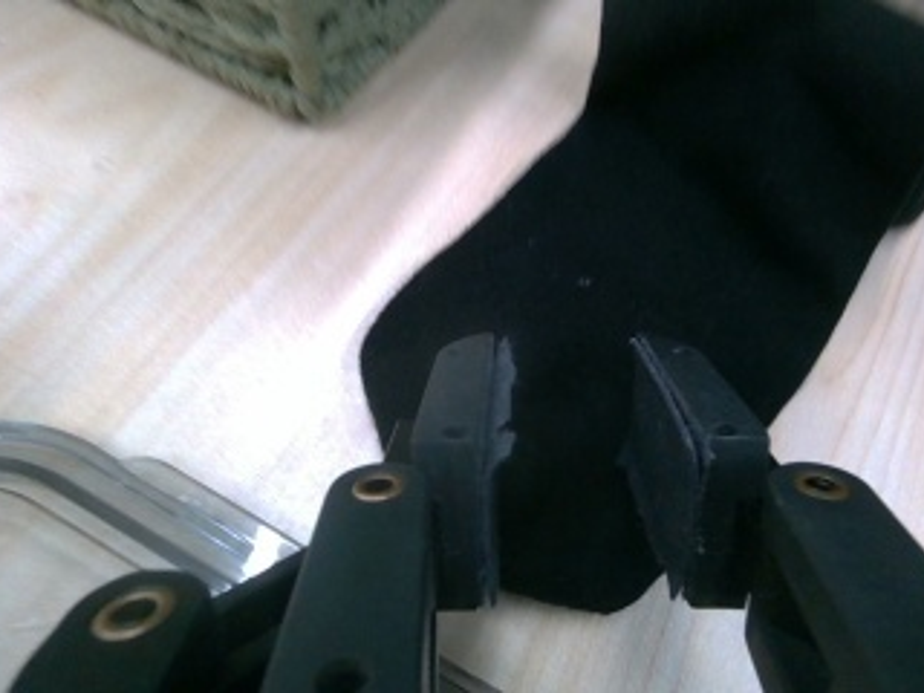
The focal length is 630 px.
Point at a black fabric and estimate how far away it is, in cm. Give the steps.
Position in the image: (775, 134)
Endpoints: (537, 164), (808, 371)
Size in the image = sqrt((808 - 537)^2 + (371 - 164)^2) = 341 px
Physical size ≈ 7.6 cm
Depth = focal length * physical size / size in the image = 630 * 7.6 / 341 = 14.0 cm
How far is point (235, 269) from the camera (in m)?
0.128
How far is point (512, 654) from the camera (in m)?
0.105
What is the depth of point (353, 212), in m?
0.139
